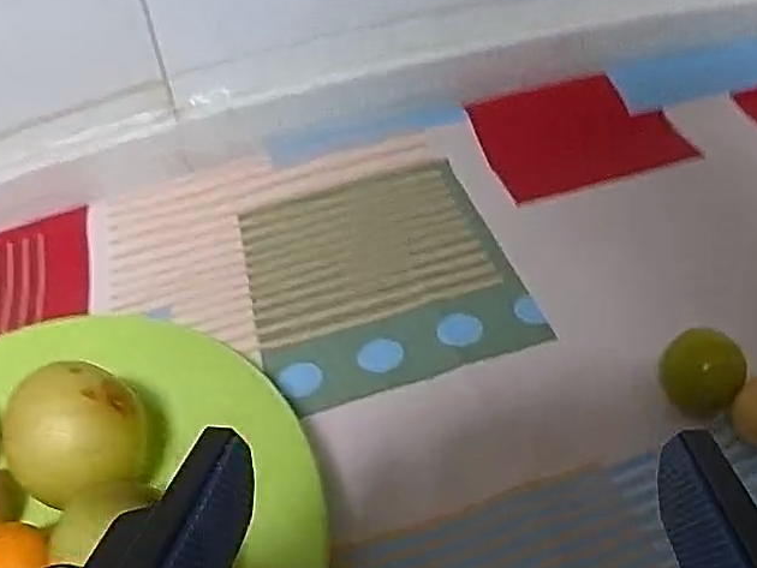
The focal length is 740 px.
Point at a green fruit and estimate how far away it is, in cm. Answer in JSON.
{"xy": [701, 369], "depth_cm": 22.5}
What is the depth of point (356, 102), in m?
0.383
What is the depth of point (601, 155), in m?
0.366
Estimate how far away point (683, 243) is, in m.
0.310
